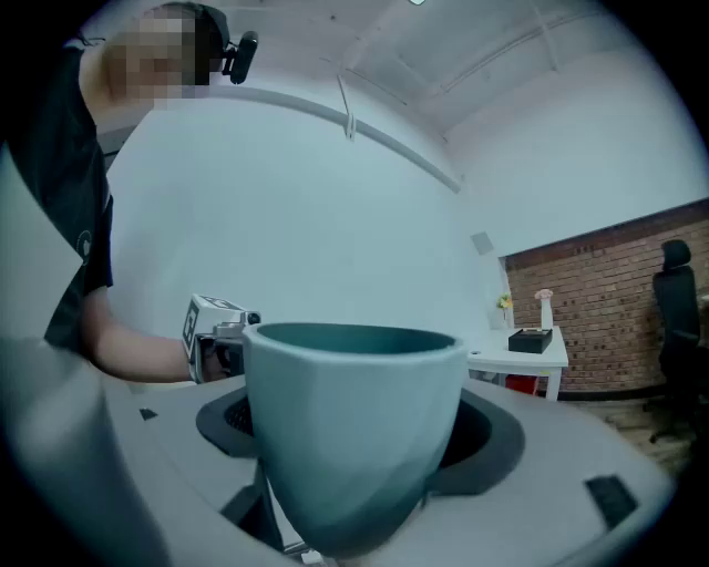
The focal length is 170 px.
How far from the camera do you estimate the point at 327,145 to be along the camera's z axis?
0.652 meters

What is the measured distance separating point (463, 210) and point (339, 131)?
1286 millimetres

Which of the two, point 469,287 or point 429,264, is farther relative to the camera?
point 469,287

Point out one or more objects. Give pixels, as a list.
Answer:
- cup (356, 433)

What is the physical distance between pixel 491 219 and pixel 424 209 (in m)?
0.882

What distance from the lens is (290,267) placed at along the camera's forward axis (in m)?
0.503

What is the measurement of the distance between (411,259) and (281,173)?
68.5 cm

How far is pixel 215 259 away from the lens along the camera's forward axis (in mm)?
387

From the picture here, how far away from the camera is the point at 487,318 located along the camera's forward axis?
127.3cm

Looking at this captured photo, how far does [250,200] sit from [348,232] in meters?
0.364

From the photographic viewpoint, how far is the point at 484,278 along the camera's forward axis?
52.01 inches

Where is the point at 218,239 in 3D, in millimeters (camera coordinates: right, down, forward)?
(-394, -129, 396)

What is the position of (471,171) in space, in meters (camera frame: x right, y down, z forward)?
(1.211, -1.182, 1.341)

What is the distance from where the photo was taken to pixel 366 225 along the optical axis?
68.9 centimetres

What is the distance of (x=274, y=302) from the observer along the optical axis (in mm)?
461

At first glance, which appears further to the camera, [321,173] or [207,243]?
[321,173]

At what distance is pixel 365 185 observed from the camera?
727 mm

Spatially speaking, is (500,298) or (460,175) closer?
(500,298)
